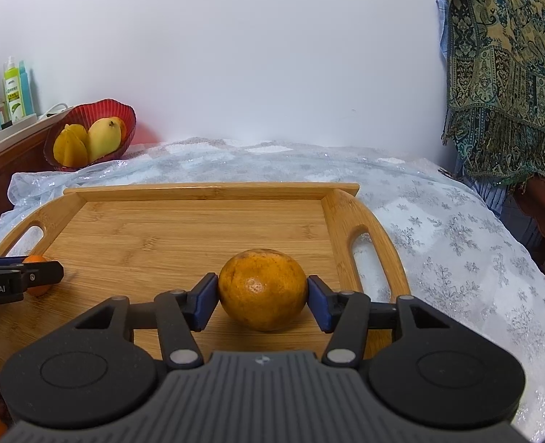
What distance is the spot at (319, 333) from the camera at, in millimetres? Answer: 161 millimetres
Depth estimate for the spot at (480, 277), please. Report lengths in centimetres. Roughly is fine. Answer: 20 centimetres
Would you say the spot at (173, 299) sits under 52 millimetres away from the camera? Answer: No
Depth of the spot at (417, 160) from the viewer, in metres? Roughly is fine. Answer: 0.49 metres
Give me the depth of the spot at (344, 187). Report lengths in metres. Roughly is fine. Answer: 0.28 metres
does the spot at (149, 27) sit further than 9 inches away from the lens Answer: Yes
